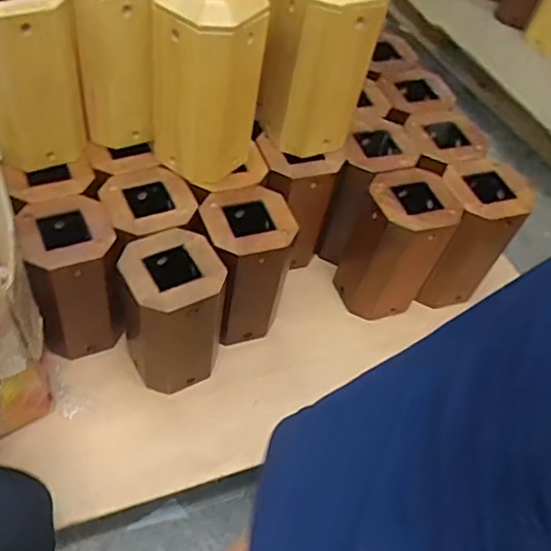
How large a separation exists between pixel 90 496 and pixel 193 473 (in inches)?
4.64

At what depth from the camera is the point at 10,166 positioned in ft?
2.076

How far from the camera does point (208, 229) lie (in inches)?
24.38

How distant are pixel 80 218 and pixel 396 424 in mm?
491

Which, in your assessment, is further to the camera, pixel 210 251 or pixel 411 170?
pixel 411 170

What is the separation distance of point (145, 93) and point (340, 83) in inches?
8.33

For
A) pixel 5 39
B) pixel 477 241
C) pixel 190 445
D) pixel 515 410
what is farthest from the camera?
pixel 477 241

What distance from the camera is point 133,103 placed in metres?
0.643

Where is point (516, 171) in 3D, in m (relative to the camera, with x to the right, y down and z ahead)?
(0.461, -0.194, 1.198)

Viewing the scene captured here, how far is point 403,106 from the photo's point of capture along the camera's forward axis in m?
0.840

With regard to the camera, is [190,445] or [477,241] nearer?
[190,445]

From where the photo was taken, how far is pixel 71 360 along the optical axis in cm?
67.6

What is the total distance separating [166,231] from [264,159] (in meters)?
0.162

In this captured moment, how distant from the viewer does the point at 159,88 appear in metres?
0.613

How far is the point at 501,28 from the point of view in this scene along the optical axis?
135.2cm

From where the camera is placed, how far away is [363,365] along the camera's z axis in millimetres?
751

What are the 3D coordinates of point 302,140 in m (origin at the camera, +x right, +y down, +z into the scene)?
(0.030, -0.161, 0.727)

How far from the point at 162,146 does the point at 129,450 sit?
0.360 meters

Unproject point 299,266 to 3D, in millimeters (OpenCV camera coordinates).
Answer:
(33, -11, 832)

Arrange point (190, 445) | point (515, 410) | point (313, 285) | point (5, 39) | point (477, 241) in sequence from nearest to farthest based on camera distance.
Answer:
point (515, 410), point (5, 39), point (190, 445), point (477, 241), point (313, 285)

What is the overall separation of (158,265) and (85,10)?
25.4 cm

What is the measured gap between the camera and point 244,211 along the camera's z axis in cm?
65.5

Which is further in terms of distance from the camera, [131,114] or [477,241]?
[477,241]
